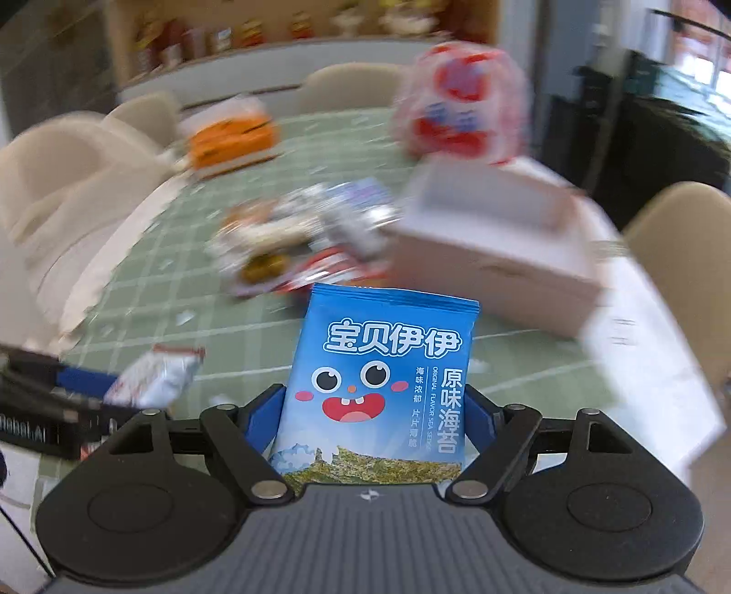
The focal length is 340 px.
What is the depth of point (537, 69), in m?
2.283
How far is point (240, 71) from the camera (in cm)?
108.0
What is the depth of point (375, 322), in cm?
13.4
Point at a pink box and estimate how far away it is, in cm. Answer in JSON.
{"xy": [494, 238], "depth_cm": 38.7}
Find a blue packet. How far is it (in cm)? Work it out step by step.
Location: (384, 379)
Edge pixels: (289, 383), (462, 401)
Span in pixels = √((462 − 289)² + (401 − 383)²) = 174 px
Physical span ≈ 6.3 cm
Depth = focal length × physical span ÷ span in pixels = 340 × 6.3 ÷ 174 = 12.3 cm
